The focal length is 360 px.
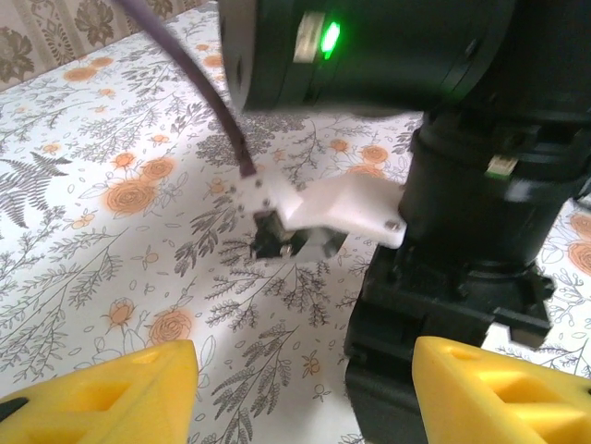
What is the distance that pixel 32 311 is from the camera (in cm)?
24.5

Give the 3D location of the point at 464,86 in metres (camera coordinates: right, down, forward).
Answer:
(0.043, -0.035, 0.093)

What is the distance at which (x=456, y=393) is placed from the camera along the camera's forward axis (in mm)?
66

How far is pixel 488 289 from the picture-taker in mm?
130

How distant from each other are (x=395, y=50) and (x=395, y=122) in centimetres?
36.2

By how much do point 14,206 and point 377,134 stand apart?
359 millimetres

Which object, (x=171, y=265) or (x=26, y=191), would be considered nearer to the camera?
(x=171, y=265)

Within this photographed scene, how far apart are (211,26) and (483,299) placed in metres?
0.634

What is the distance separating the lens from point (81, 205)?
31.4 cm

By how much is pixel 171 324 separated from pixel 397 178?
0.798 ft

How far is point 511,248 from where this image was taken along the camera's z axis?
12.6cm

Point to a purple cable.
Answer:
(210, 91)

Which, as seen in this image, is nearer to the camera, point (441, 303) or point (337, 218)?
point (441, 303)

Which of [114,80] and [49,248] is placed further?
[114,80]

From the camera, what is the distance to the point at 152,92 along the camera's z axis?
44.8cm

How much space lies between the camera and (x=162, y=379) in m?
0.076

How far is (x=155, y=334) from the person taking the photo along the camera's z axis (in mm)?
238

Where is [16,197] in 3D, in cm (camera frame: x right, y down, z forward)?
(-25.2, -2.2, 31.8)
